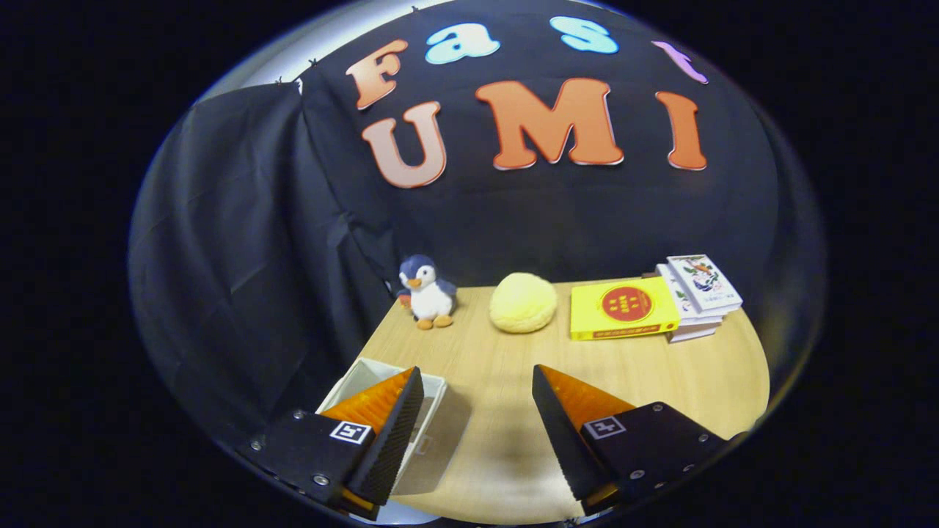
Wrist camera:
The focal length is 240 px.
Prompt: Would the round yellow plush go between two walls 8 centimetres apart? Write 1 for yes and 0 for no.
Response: 0

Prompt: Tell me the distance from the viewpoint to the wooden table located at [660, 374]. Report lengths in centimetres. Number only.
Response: 34.9

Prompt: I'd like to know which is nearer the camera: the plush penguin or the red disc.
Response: red disc

